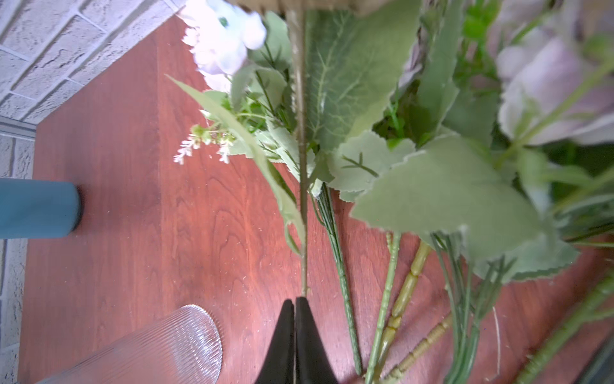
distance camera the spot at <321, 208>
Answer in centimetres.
About 17.3 centimetres.
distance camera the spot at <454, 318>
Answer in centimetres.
About 12.6 centimetres.
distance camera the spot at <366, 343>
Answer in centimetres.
About 17.1 centimetres.
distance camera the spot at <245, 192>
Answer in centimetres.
About 23.5 centimetres.
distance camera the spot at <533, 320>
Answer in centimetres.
About 13.0 centimetres.
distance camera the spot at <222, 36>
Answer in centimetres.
About 11.5 centimetres.
